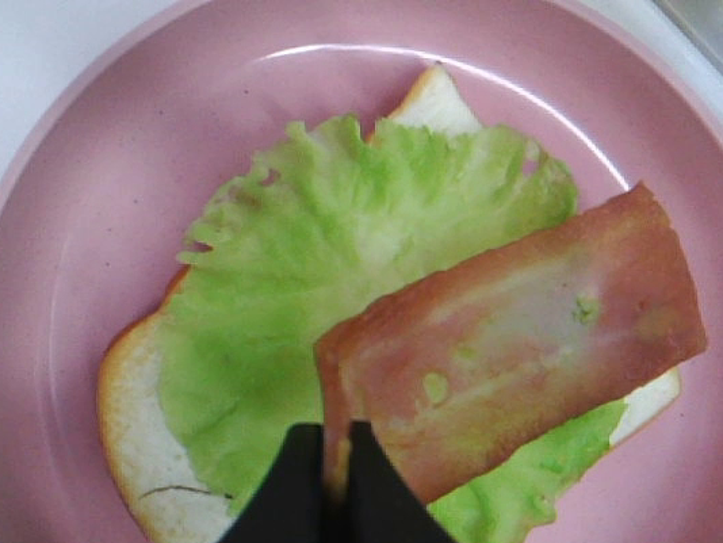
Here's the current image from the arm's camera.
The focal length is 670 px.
open gripper how much for the bacon?
Options: 3.7 centimeters | 12.3 centimeters | 22.6 centimeters | 6.7 centimeters

3.7 centimeters

Give the depth of the lettuce located at [335, 220] relative to the camera.
Options: 35.9 centimeters | 16.6 centimeters | 3.6 centimeters | 7.7 centimeters

16.6 centimeters

nearer the camera? the bacon or the bread slice
Options: the bacon | the bread slice

the bacon

